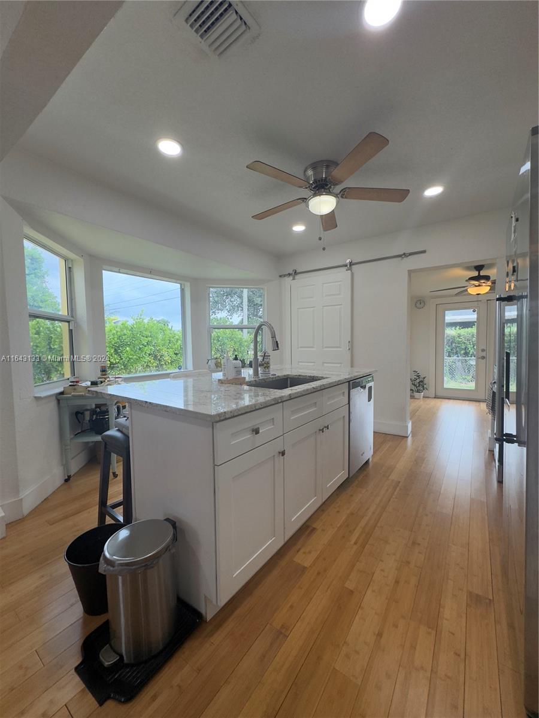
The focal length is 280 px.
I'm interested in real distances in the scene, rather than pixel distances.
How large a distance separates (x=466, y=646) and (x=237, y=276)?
13.8 ft

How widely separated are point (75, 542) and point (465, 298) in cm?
703

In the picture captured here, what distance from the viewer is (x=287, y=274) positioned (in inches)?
178

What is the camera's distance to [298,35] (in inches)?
49.3

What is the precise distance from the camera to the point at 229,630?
1.20 meters

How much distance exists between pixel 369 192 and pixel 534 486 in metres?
1.99

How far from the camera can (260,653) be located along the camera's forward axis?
1113 millimetres

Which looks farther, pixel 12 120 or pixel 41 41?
pixel 12 120

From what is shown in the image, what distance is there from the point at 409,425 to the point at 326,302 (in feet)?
6.81

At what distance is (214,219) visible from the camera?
10.4ft

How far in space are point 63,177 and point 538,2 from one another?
2.90 meters

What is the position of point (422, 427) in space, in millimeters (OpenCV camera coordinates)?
(2239, 1003, 4066)

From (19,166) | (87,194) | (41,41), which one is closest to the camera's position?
(41,41)

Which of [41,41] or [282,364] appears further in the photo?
[282,364]

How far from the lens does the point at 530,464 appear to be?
36.6 inches

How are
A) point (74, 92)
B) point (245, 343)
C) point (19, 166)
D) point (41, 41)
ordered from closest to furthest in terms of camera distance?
point (41, 41) < point (74, 92) < point (19, 166) < point (245, 343)

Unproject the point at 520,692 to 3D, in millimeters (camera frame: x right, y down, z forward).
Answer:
(886, 1180, 982)

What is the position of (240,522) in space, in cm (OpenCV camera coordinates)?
(-13, 75, 128)

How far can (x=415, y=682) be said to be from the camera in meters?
1.01

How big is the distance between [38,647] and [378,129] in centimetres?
323

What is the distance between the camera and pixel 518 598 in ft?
3.78

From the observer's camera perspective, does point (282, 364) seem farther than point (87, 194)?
Yes

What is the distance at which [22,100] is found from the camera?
1.24m
